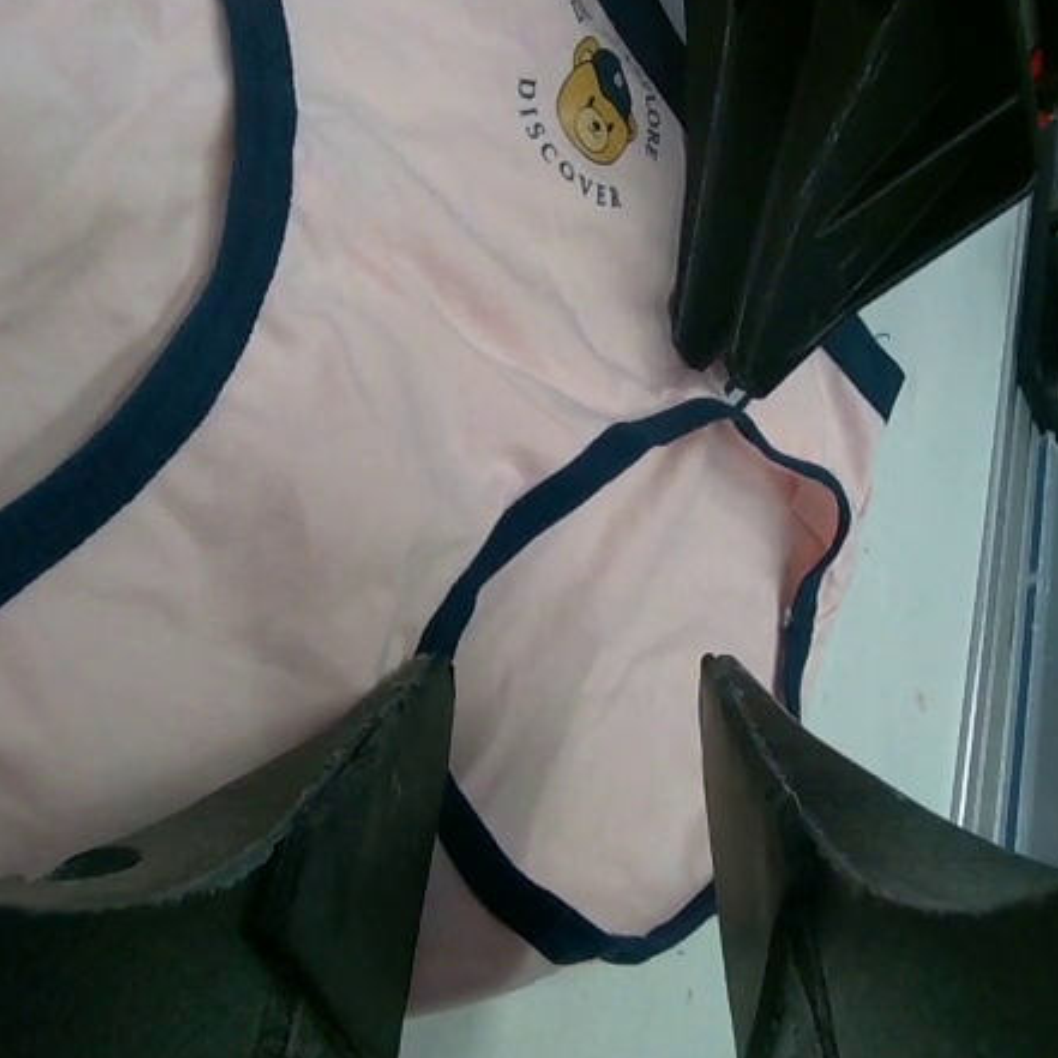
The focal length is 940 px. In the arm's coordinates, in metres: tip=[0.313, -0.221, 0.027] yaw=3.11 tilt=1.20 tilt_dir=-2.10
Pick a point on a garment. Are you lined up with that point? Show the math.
Garment: pixel (219, 397)
Where the gripper would land if lowered straight down: (477, 663)
Gap right in the image ≈ -0.050 m
Gap up in the image ≈ 0.037 m
Image right, in the arm's axes = (cos(yaw), sin(yaw)) = (cos(3.11), sin(3.11)) = (-1.000, 0.032)
Image up, in the arm's axes = (-sin(yaw), cos(yaw)) = (-0.032, -1.000)
Move = gap right * image right + gap up * image up = -0.050 * (-1.000, 0.032) + 0.037 * (-0.032, -1.000) = (0.049, -0.039) m
New position = tip + move = (0.313, -0.221) + (0.049, -0.039) = (0.362, -0.260) m
Length of the move = sqrt(0.049^2 + (-0.039)^2) = 0.063 m
Lined up (within 0.02 m)? 0.063 >= 0.02, so no
